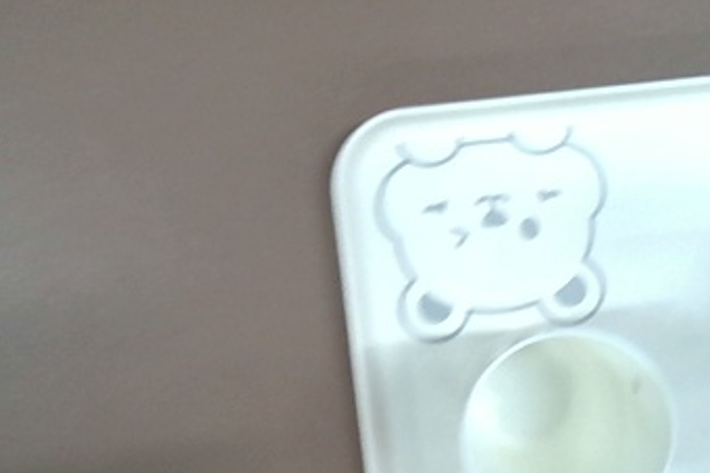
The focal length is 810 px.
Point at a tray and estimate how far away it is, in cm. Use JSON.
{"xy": [679, 215], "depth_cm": 36.7}
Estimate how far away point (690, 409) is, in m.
0.372
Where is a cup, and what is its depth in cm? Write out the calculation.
Position in the image: (569, 417)
Endpoints: (461, 434), (671, 434)
Size in pixels = 671 - 461 = 210 px
Physical size ≈ 9.1 cm
Depth = focal length · physical size / size in pixels = 810 · 9.1 / 210 = 35.1 cm
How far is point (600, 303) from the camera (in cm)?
36.8
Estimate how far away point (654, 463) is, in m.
0.328
